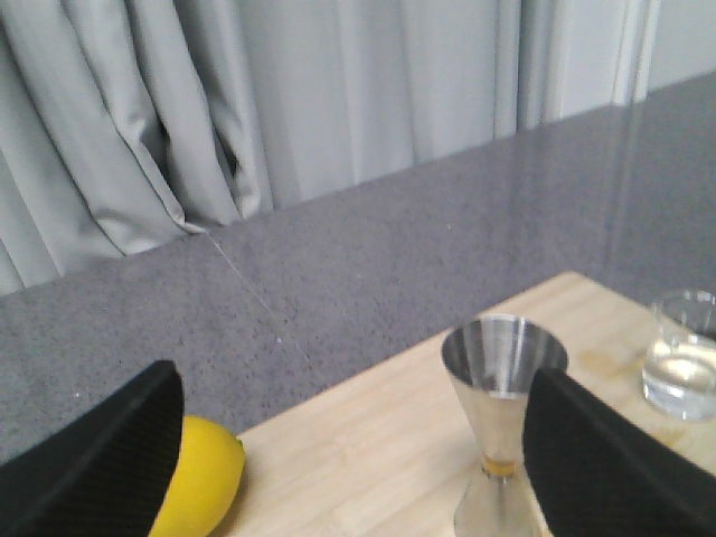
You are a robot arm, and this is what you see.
How much distance separates the camera from pixel 40,284?
A: 30.0 cm
B: 16.3 cm
C: 8.9 cm
D: 55.1 cm
D: 55.1 cm
Using depth, how far is pixel 40,284 from pixel 688,429?
A: 55.8 cm
B: 27.5 cm
A: 55.8 cm
Give an estimate of the distance between pixel 179,510 and pixel 354,312.
A: 38.8 cm
B: 24.1 cm
C: 62.5 cm
B: 24.1 cm
Pixel 688,429 or pixel 109,52: which one is nearer the camera?
A: pixel 688,429
B: pixel 109,52
A: pixel 688,429
Length of the straight line joining pixel 195,305 and pixel 115,501?
A: 43.3 cm
B: 455.5 cm
C: 94.9 cm
D: 208.0 cm
A: 43.3 cm
